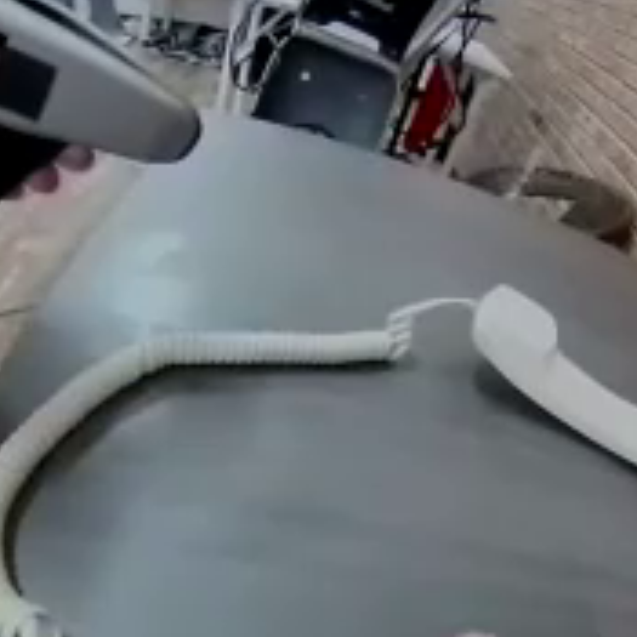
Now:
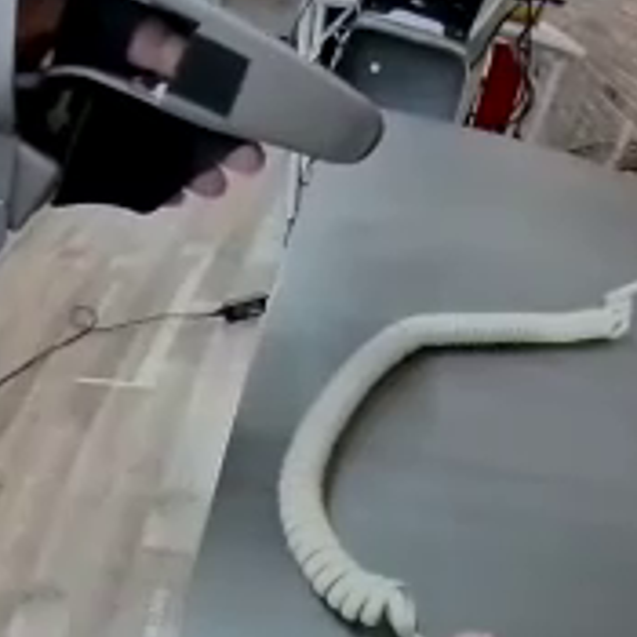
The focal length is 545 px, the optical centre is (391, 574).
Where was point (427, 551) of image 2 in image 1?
[102, 578]
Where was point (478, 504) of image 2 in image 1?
[172, 531]
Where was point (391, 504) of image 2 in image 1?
[79, 528]
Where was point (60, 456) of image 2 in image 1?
out of view
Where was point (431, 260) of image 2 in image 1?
[220, 274]
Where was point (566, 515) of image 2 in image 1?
[268, 545]
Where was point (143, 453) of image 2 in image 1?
hidden
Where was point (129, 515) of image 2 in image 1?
out of view
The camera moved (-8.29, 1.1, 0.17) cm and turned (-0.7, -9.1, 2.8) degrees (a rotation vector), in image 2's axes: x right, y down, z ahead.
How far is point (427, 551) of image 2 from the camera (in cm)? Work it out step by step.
Same point in image 1: (102, 578)
Lens distortion: too large to triangulate
Estimated depth ≈ 18.7 cm
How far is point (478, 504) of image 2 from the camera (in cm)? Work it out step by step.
Same point in image 1: (172, 531)
Lens distortion: too large to triangulate
Estimated depth ≈ 20.2 cm
